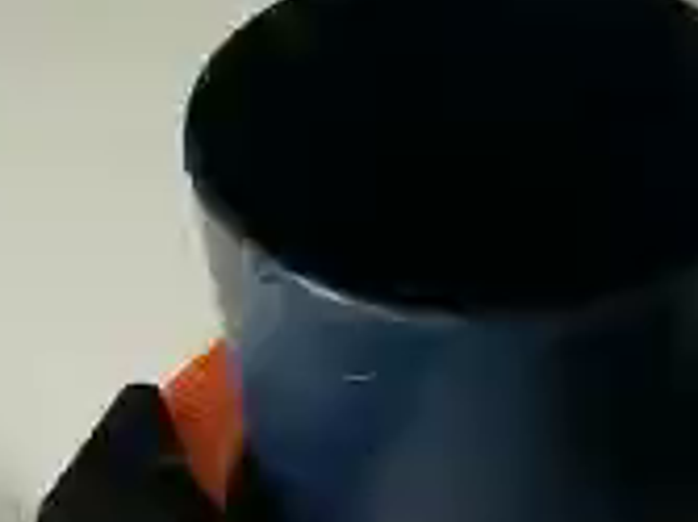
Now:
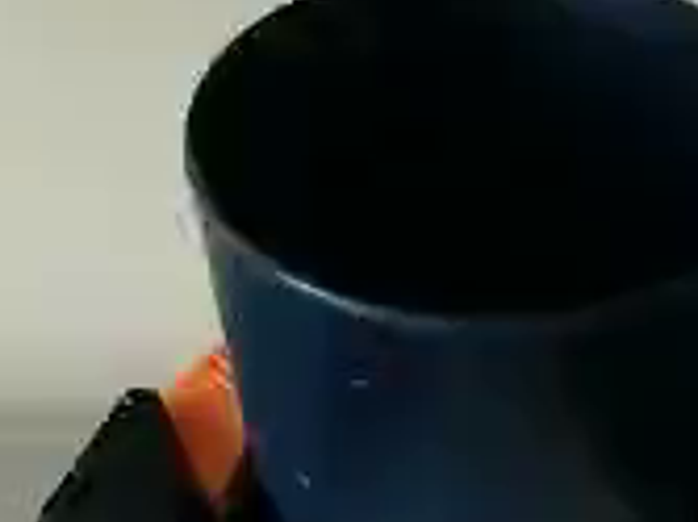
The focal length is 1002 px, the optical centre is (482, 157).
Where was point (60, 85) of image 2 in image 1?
[136, 225]
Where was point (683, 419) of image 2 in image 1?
on the gripper
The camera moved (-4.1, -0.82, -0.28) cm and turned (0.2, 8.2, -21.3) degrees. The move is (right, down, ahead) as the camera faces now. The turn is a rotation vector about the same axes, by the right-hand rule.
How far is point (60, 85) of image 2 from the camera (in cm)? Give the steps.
Same point in image 1: (136, 225)
Lens distortion: small
Corrected for the turn = (136, 225) rotated by (-0.2, -8.2, 21.3) degrees = (-33, 67)
Shift in x = -33 - 60 = -93 px
Pixels from centre = -33 - 482 = -515 px
Depth = (focal length * move right - pixels from centre * move ahead) / shift = (1002 * (-4.1) - (-515) * (-0.28)) / (-93) = (-4108.2 - 144.2) / (-93) = -4252.4 / (-93) = 45.7 cm
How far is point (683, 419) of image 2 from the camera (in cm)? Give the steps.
Same point in image 1: it moves with the camera, so can't triangulate
Estimated depth ≈ 10.6 cm
